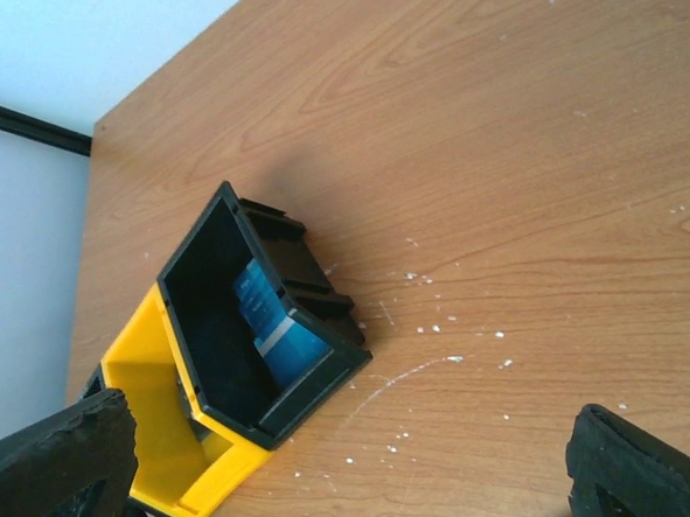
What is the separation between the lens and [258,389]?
0.373 meters

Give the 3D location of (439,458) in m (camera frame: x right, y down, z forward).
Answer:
(0.062, 0.132, 0.299)

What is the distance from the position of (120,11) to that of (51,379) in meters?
0.573

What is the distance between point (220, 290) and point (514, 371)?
0.894ft

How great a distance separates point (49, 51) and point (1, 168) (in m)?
0.235

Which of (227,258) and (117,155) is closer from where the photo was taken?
(227,258)

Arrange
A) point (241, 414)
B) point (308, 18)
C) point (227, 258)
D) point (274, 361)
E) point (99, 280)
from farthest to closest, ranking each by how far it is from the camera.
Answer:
point (99, 280), point (308, 18), point (227, 258), point (274, 361), point (241, 414)

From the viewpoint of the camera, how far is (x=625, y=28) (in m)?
0.269

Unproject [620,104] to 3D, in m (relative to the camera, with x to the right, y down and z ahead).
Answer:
(0.161, -0.090, 0.264)

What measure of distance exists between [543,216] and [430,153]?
10.0 centimetres

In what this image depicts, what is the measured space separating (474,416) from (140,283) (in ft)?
1.544

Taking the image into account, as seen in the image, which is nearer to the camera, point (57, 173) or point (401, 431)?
point (401, 431)

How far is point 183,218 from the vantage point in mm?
554

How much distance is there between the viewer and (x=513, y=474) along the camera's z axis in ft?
0.879

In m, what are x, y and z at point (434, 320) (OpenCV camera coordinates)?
(0.063, 0.043, 0.318)

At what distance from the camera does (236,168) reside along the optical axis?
1.645ft

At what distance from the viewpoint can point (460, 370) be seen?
0.300m

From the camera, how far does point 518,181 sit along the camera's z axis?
0.295m

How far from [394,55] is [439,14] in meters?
0.047

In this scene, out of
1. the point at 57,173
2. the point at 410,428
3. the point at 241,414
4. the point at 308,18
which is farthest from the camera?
the point at 57,173

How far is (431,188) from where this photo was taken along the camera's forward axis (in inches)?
13.27

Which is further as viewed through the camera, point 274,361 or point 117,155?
point 117,155

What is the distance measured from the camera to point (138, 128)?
68.2 cm
